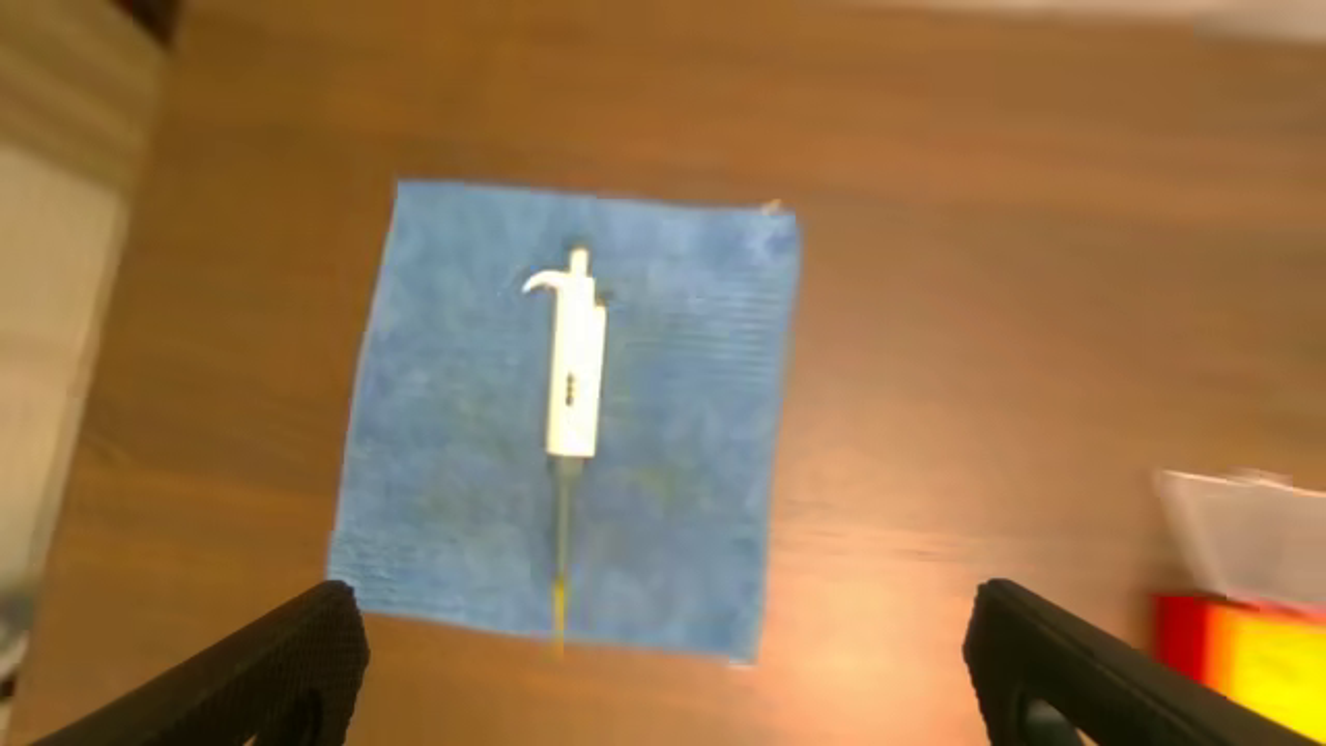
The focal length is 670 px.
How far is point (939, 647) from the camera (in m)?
0.43
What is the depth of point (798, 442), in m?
0.45
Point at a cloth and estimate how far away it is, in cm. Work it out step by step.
Pixel: (444, 537)
Edges: (355, 392), (774, 437)
Size in pixels = √((774 − 355)² + (437 − 392)²) = 421 px
True size ≈ 28.7 cm
Distance = focal length × true size ÷ size in pixels = 670 × 28.7 ÷ 421 = 45.7 cm
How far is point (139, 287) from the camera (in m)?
0.48
